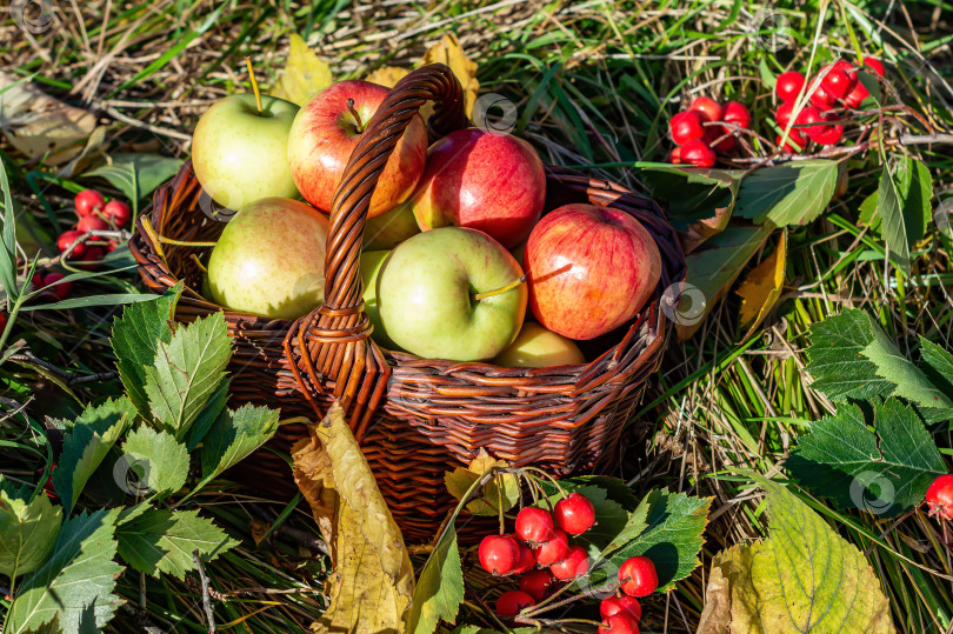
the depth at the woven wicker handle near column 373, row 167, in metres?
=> Estimated at 0.394 metres.
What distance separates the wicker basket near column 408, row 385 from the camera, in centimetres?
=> It's about 40.5 centimetres away.
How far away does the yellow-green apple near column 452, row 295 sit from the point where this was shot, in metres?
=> Maybe 0.421 metres.
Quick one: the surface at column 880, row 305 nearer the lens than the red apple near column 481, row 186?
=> no
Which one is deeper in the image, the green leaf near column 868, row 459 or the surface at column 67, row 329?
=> The surface at column 67, row 329 is the more distant one.
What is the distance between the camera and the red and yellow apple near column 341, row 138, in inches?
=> Estimated at 17.7 inches.
